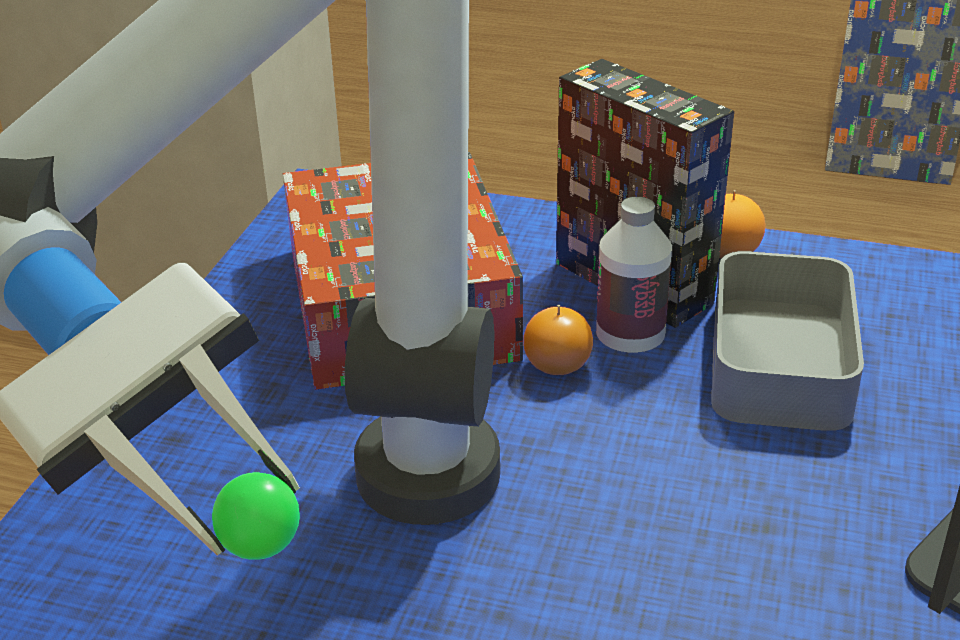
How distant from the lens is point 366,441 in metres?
1.067

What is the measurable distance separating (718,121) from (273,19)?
0.487 m

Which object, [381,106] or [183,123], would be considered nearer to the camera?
[183,123]

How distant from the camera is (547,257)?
1.358 meters

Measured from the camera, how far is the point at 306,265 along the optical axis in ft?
3.862

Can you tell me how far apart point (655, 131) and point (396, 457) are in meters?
0.380

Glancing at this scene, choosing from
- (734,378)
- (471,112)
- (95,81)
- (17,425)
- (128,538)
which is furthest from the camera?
(471,112)

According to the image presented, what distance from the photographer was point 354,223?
123.6cm

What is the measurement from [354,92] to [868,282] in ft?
8.998

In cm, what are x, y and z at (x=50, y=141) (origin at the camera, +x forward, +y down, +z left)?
(76.9, -10.7, 25.7)

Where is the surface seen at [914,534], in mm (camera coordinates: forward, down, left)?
(1016, 169, -343)

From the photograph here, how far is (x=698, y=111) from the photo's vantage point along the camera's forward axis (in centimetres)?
115.8

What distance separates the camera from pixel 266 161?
236.4 cm

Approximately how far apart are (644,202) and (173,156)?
4.729 ft

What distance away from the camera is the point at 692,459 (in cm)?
109.3

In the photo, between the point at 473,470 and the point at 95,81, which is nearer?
the point at 95,81

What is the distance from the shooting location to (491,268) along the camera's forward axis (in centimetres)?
116.7
